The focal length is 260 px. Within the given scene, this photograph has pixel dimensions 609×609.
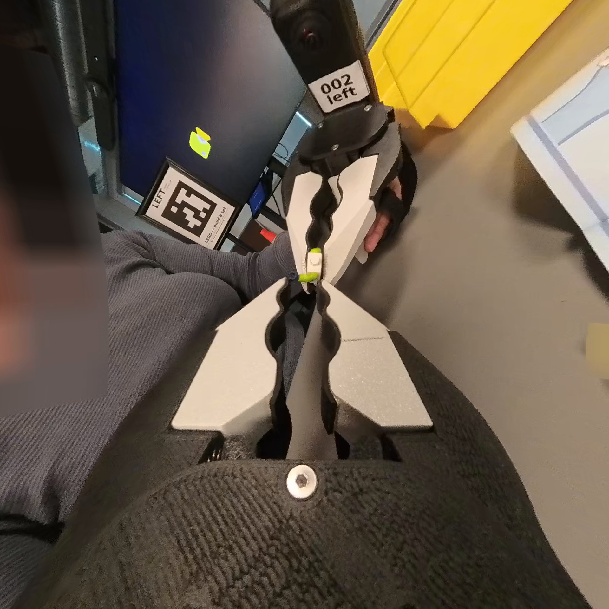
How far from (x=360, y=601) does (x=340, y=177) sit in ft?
0.638

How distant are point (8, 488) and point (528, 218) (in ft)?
1.327

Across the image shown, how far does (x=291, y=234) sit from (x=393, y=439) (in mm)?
148

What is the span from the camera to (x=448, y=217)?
0.631 feet

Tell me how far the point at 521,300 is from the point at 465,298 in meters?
0.028

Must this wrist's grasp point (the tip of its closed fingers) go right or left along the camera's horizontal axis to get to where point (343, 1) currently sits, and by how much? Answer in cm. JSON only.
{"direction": "right", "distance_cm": 2.2}

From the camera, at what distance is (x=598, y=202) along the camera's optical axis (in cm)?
10.0

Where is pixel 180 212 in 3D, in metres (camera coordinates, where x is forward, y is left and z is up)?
(0.967, 0.471, 0.350)

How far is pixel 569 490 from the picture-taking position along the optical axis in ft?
0.253

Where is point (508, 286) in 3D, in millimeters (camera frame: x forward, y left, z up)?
(126, -100, 9)

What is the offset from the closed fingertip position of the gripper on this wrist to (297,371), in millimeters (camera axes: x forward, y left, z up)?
(118, 7, -85)

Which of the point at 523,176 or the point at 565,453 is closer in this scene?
the point at 565,453

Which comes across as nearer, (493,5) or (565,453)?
(565,453)

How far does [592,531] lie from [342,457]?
0.109m

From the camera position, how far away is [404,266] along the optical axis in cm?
20.8

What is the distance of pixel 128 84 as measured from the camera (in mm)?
1506

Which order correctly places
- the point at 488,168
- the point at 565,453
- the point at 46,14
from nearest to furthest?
the point at 565,453
the point at 488,168
the point at 46,14

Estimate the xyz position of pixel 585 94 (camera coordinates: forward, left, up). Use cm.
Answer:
(10.0, -11.0, 8.2)

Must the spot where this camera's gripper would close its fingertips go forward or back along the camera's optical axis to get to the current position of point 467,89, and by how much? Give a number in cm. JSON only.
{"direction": "forward", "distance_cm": 7.8}

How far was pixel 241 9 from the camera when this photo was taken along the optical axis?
112.1 cm

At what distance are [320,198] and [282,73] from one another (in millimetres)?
1512

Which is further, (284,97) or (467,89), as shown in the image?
(284,97)

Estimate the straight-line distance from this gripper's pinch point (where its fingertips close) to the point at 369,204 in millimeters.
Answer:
64

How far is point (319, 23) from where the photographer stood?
0.150 meters

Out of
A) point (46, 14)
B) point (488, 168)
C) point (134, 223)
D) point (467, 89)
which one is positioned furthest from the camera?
point (134, 223)

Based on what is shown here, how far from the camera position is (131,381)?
10.05 inches

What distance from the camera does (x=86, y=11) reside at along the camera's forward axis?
1.193 meters
